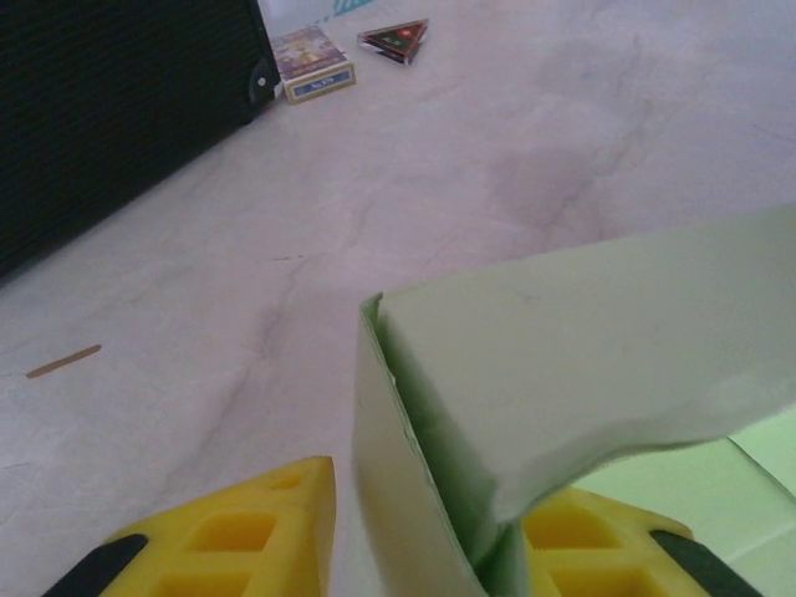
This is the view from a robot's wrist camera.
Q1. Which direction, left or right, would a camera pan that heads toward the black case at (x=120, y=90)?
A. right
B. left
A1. B

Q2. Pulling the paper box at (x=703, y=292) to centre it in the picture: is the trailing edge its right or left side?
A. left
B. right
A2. B

